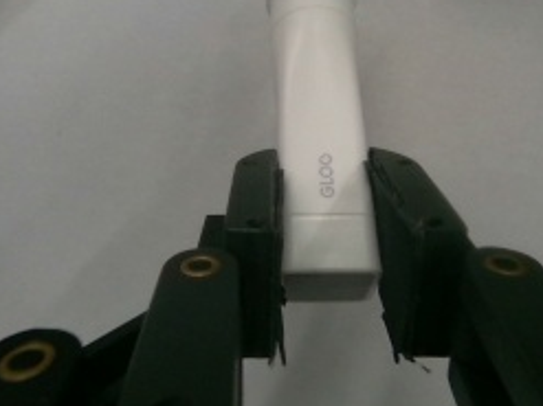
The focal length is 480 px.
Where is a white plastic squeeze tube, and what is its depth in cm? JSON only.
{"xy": [328, 227], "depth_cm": 8.4}
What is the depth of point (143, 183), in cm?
16.0
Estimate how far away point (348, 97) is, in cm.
9.6
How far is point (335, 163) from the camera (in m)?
0.09
